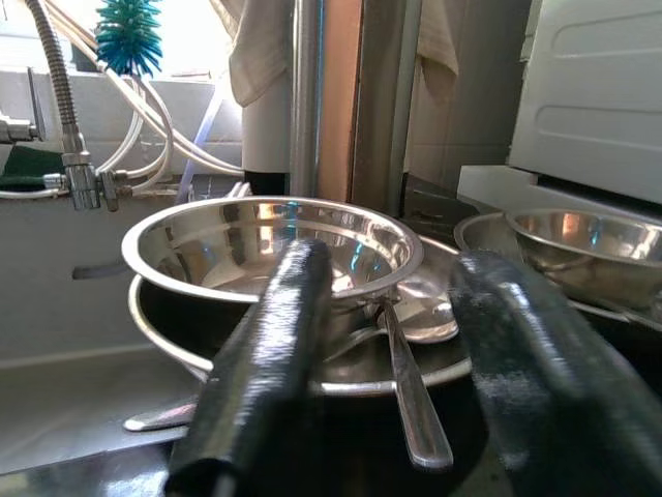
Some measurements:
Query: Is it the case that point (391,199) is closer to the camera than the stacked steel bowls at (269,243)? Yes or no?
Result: no
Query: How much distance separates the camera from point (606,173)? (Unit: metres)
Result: 0.438 metres
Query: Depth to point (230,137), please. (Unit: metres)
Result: 0.560 metres
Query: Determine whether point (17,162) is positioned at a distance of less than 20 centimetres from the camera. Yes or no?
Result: no
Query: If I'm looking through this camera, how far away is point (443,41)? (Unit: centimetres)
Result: 47.7 centimetres
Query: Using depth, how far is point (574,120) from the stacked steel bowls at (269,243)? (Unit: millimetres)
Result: 404 millimetres
